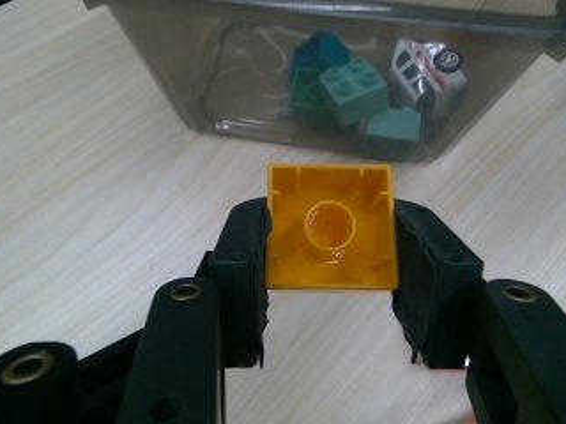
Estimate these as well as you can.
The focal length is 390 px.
The camera sees the orange brick seen at (329, 225) at a depth of 111 mm.
In camera coordinates, the bin seen at (184, 87) has a depth of 224 mm.
From the lens, the small toy car seen at (427, 66) is about 171 mm away.
